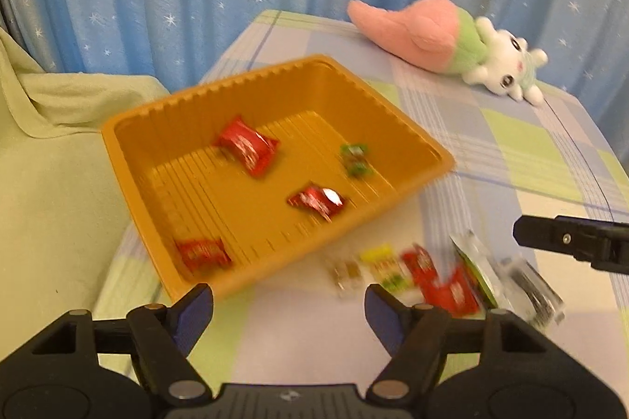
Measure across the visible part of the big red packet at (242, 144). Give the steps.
Actual size ≈ 5.9 cm
Edge pixels: (222, 132), (271, 162)
Size in the image = √((271 − 222)² + (162 − 132)²) = 57 px
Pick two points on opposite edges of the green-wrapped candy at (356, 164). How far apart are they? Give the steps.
Actual size ≈ 3.7 cm
Edge pixels: (352, 144), (359, 177)
Size in the image = √((359 − 352)² + (177 − 144)²) = 34 px
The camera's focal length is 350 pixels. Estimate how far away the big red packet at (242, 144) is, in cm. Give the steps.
Distance from the camera = focal length × actual size ÷ size in the image = 350 × 5.9 ÷ 57 = 36.2 cm
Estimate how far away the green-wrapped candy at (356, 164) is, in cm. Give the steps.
Distance from the camera = focal length × actual size ÷ size in the image = 350 × 3.7 ÷ 34 = 38.1 cm
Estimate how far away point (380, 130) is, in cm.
35.3
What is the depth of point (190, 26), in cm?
77.2
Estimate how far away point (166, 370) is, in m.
0.07
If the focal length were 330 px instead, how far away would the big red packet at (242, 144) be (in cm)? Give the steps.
Distance from the camera = focal length × actual size ÷ size in the image = 330 × 5.9 ÷ 57 = 34.2 cm
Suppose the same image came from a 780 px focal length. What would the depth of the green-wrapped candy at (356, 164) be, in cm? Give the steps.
Distance from the camera = focal length × actual size ÷ size in the image = 780 × 3.7 ÷ 34 = 84.9 cm
